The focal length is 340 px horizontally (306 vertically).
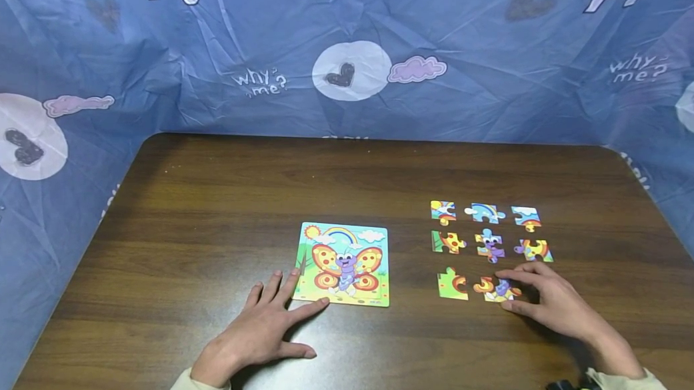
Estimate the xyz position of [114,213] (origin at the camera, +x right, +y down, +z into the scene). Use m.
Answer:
(-0.416, 0.037, 0.568)

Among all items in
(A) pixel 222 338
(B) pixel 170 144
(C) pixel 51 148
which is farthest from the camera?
(B) pixel 170 144

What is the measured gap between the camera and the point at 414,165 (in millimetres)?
697

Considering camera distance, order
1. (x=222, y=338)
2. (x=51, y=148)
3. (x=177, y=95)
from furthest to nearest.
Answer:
(x=177, y=95) > (x=51, y=148) > (x=222, y=338)

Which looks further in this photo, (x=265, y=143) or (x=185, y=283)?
(x=265, y=143)

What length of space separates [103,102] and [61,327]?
372 mm

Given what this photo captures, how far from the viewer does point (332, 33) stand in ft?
1.534

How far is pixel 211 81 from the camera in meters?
0.542

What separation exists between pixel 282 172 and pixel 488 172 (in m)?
0.413

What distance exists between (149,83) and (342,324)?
54.6 cm

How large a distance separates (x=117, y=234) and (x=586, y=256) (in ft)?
2.583

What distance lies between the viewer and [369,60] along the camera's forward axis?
0.517 meters

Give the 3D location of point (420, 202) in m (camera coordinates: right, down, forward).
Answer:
(0.135, 0.015, 0.631)

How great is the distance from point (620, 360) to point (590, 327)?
4.2 centimetres

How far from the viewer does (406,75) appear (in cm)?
55.8

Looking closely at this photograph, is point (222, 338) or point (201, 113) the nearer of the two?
point (222, 338)

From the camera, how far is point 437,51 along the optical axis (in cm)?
52.5

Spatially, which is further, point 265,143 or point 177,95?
point 265,143

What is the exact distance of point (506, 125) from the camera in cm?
68.6

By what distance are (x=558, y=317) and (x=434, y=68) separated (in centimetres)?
43.0

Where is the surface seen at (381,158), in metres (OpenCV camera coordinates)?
(0.069, -0.084, 0.703)

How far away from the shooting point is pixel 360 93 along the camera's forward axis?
0.586 metres

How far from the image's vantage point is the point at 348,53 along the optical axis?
0.503 m
